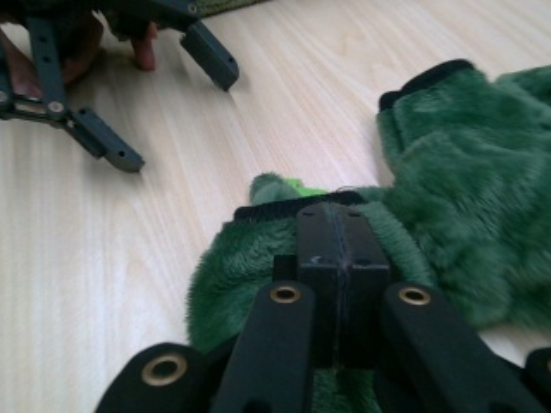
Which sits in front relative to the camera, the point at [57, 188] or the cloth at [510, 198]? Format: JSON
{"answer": "cloth at [510, 198]"}
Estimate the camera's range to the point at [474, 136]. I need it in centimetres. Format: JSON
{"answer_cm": 15.4}
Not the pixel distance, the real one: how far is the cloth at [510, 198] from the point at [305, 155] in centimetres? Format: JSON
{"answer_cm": 11.0}
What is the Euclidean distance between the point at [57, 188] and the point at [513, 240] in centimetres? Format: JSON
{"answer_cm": 23.3}
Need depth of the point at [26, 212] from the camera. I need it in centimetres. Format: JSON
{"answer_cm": 21.6}
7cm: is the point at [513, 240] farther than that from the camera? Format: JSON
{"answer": true}
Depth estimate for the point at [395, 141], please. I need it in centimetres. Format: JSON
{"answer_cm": 18.6}
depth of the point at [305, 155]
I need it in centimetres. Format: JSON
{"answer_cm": 21.3}
